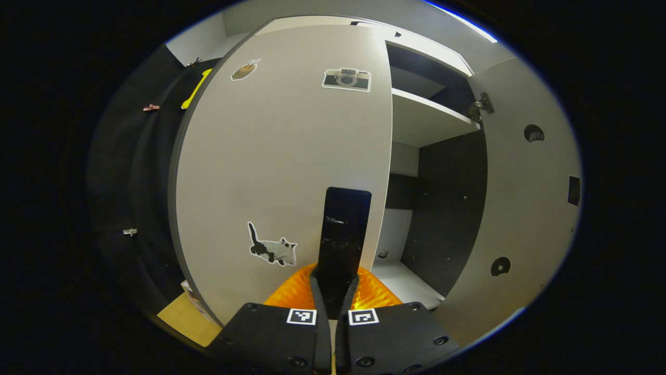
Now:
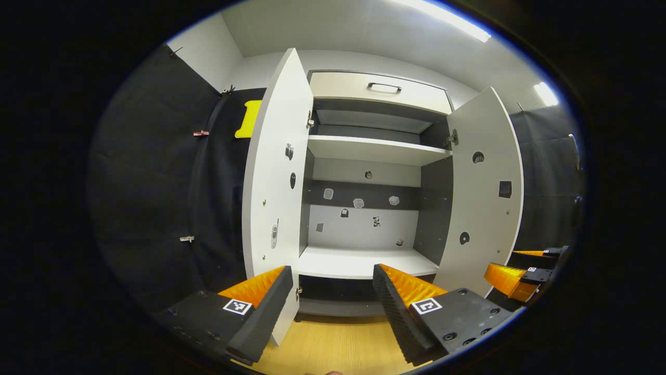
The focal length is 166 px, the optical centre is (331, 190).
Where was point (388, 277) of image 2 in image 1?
on the gripper
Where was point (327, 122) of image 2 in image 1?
hidden
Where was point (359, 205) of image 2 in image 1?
hidden
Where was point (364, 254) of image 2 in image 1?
hidden
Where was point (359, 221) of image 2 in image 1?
hidden
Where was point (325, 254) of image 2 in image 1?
hidden
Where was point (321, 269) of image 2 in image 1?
hidden
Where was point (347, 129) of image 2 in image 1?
hidden
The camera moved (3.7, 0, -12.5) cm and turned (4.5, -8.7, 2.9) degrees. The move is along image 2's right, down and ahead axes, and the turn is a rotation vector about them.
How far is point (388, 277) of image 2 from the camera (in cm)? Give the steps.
In image 1: it moves with the camera, so can't triangulate
Depth by eye ≈ 10.9 cm
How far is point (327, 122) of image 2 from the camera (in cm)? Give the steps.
In image 1: hidden, so can't triangulate
Depth by eye ≈ 61.9 cm
